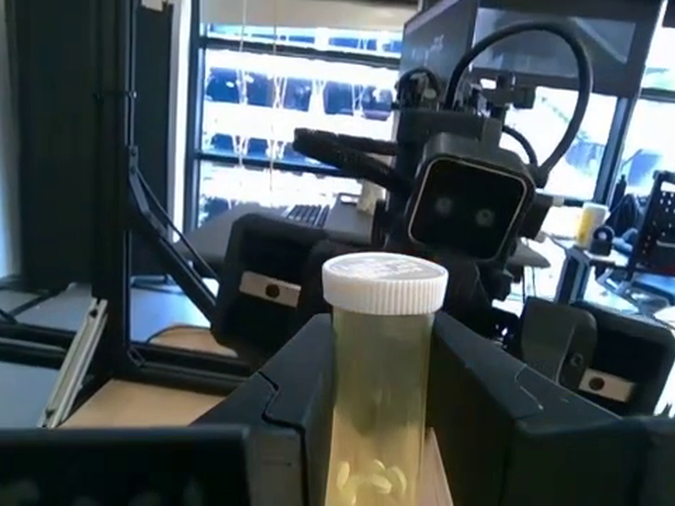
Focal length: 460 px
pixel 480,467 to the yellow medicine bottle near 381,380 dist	3 cm
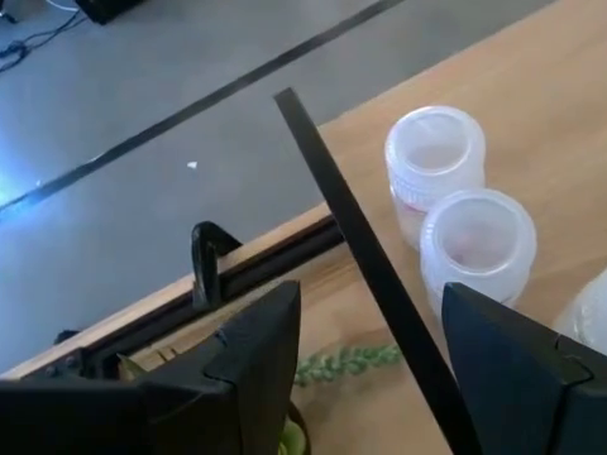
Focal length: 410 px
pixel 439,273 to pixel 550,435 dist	6 cm
